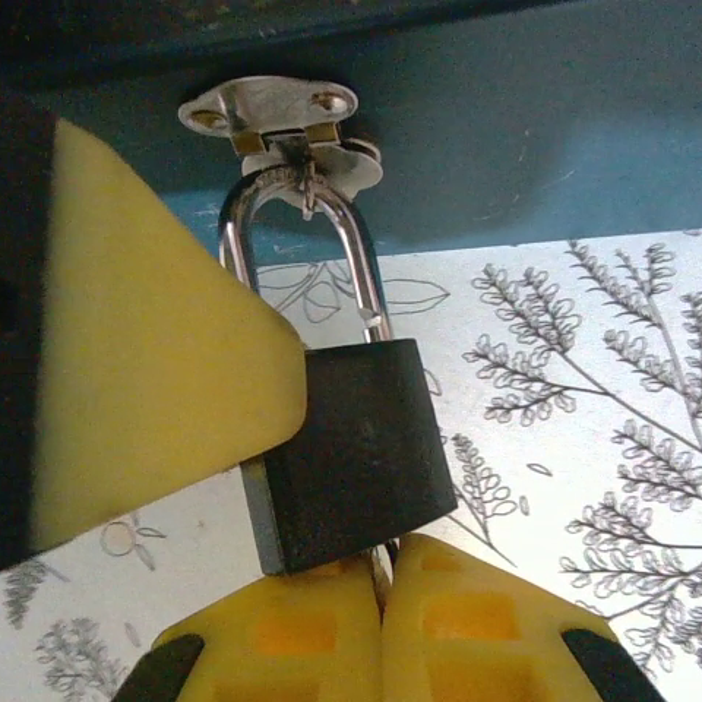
lateral correction for the padlock at (361, 478) = left by 0.3 cm
horizontal and vertical TCP correction for the metal hasp at (280, 120) = left by 1.4 cm / up by 6.7 cm
TCP advance needed to reach the metal hasp at (280, 120) = 1.4 cm
